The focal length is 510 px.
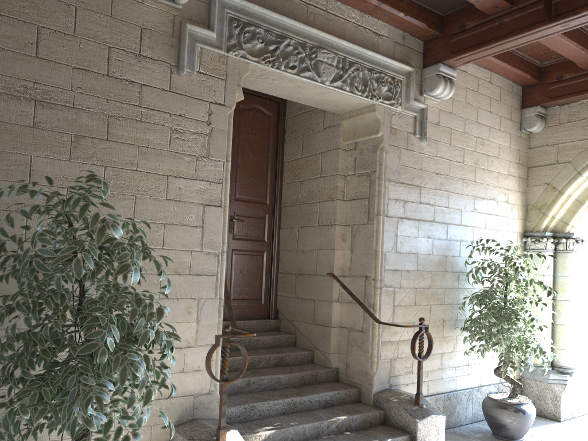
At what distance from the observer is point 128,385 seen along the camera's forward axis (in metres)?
1.98

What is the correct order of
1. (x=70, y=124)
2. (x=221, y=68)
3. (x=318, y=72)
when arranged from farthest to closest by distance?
(x=318, y=72) → (x=221, y=68) → (x=70, y=124)

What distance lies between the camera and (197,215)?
115 inches

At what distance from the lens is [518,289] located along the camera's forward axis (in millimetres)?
4011

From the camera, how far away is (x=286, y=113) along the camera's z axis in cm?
471

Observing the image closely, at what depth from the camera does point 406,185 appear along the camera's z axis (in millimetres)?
3976

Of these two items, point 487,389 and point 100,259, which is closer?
point 100,259

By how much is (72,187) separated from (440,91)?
3.05 metres

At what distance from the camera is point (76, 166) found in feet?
8.28

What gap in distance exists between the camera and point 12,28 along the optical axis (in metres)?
2.36

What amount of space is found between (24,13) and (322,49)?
181 centimetres

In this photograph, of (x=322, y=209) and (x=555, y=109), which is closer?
(x=322, y=209)

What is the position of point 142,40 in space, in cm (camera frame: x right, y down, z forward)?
(-81, -109, 273)

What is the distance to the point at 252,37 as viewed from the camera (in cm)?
312

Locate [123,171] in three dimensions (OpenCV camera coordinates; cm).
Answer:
(-89, -38, 267)

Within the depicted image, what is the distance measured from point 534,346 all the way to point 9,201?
353cm

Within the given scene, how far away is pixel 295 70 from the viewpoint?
330cm

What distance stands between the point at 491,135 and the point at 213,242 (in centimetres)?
301

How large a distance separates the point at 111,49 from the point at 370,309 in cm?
244

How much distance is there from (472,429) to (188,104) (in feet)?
11.3

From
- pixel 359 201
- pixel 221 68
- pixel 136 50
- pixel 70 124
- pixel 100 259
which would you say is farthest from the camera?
pixel 359 201

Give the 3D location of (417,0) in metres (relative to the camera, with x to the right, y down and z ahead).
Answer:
(0.92, -1.81, 3.78)

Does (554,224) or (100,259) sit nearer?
(100,259)
